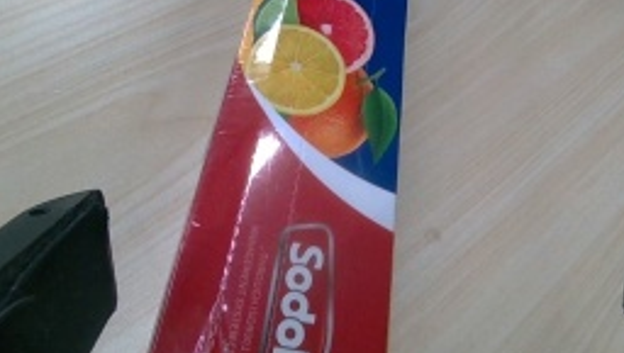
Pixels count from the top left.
### Tell me if pixel <232, 176> is beyond 0.08 meters from the camera. Reply YES or NO.
YES.

### How far is pixel <154, 266> from me, looking through this camera, in m?
0.171 meters.

### From the camera, how far is pixel <42, 154>, in m?
0.181 meters.

### Ranking pixel <276, 286> and pixel <547, 346> by distance from the camera, which comes out farther?
Pixel <547, 346>.

### Pixel <42, 154> to pixel <62, 6>, how far, in m?
0.069 meters.

### Estimate the camera's range to pixel <62, 6>. [m]
0.212 meters.

### Pixel <281, 210> is how far from the camera, in m?
0.129 meters.

